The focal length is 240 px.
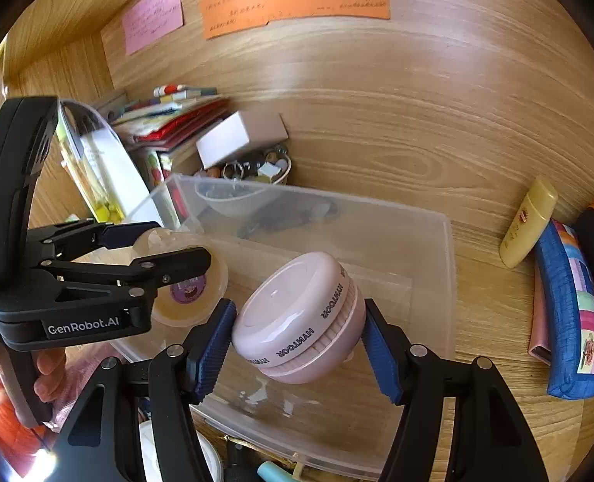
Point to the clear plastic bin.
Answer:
[449,282]

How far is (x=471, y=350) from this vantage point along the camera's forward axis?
140 mm

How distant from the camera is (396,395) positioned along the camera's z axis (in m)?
0.06

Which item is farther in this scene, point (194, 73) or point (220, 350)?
point (194, 73)

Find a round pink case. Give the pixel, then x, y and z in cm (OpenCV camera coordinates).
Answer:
(299, 316), at (0.1, 2.7, 8.1)

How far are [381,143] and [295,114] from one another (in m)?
0.10

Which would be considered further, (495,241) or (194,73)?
(194,73)

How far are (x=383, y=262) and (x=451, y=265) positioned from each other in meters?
0.08

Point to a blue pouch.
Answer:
[569,309]

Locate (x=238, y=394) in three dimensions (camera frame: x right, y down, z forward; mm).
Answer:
(-43, 111, 144)

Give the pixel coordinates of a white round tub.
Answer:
[206, 463]

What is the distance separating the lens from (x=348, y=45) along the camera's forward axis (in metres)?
0.16

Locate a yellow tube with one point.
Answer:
(527, 224)

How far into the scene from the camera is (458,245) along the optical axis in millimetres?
216

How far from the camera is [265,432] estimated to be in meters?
0.12

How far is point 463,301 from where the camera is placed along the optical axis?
0.17m

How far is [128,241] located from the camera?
0.516 feet

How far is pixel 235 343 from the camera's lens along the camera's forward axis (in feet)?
0.30

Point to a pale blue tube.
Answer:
[275, 477]

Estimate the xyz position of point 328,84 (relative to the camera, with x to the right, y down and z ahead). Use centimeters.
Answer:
(3.1, -15.7, 20.0)

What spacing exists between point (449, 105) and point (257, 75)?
20.2 centimetres

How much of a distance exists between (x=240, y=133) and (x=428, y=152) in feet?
0.60
